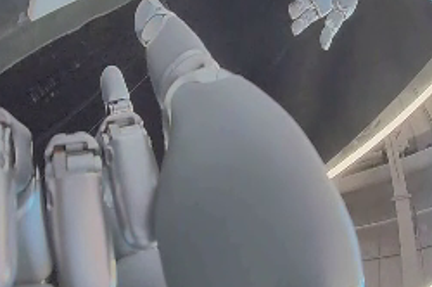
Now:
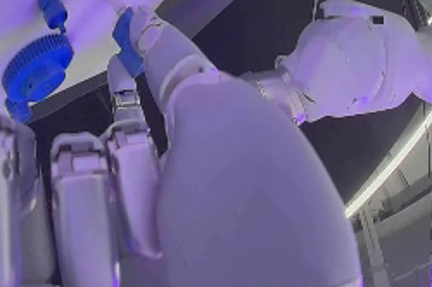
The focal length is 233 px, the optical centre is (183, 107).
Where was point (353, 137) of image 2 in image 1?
[384, 54]
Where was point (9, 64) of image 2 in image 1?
out of view
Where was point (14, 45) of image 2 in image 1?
out of view
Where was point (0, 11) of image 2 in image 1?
out of view
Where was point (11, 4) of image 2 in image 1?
out of view
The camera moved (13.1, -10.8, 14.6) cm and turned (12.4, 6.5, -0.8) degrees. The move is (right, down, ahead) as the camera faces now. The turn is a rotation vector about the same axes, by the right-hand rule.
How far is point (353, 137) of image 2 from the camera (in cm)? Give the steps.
In image 1: (384, 54)
Lens distortion: too large to triangulate
Estimated depth ≈ 95.9 cm
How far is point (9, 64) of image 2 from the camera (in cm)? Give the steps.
In image 1: out of view, so can't triangulate
Estimated depth ≈ 13.3 cm
